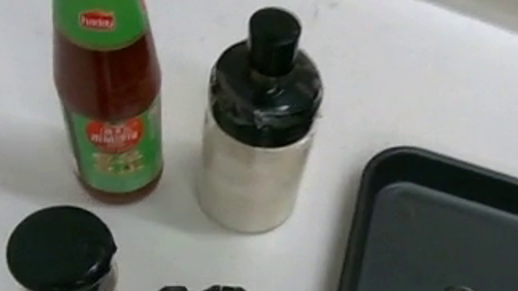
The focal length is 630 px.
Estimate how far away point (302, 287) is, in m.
0.386
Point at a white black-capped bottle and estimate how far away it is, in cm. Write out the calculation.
Pixel: (266, 83)
Opposite edges: (207, 113), (314, 126)
Size in pixels = √((314 − 207)² + (126 − 113)²) = 108 px
Physical size ≈ 5.5 cm
Depth = focal length × physical size ÷ size in pixels = 630 × 5.5 ÷ 108 = 32.1 cm
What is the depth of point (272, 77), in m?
0.302
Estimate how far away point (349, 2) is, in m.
0.529
